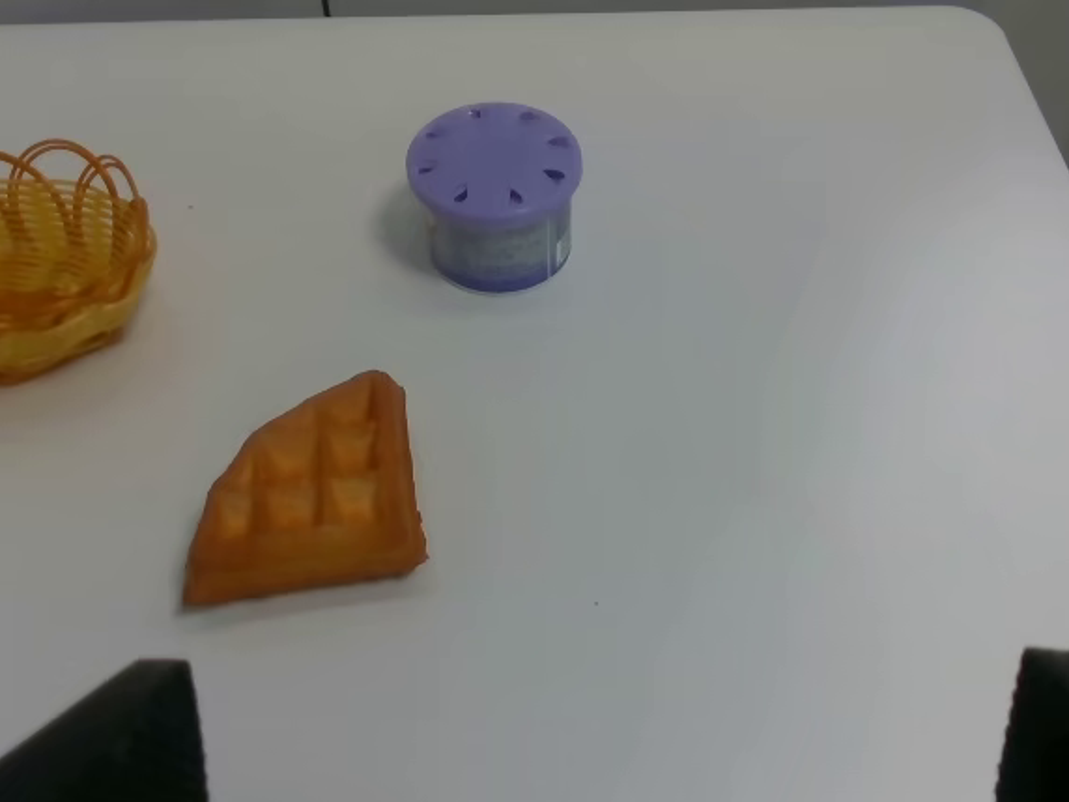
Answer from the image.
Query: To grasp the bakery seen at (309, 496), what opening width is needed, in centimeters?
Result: My estimate is 7.4 centimeters.
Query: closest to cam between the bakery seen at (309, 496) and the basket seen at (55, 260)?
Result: The bakery, it seems.
